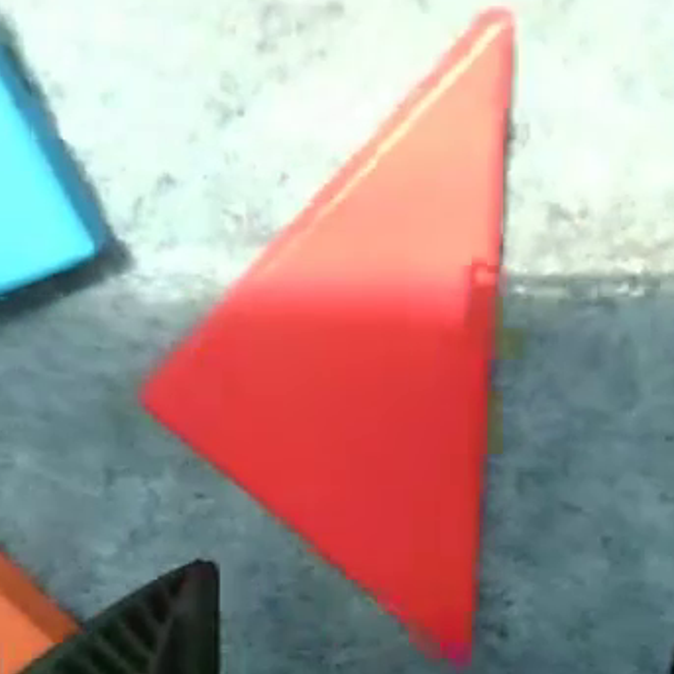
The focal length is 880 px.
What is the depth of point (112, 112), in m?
0.115
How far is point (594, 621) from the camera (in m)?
0.150
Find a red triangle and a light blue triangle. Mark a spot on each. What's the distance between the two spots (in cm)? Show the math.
Red triangle: at (333, 384), depth ≈ 12.3 cm
Light blue triangle: at (0, 215), depth ≈ 11.3 cm
Difference across the image ≈ 4.8 cm
Depth difference = 12.3 − 11.3 = 1.0 cm
Distance = √(difference across the image² + depth difference²) = √(4.8² + 1.0²) = 4.9 cm
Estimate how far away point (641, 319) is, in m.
0.126
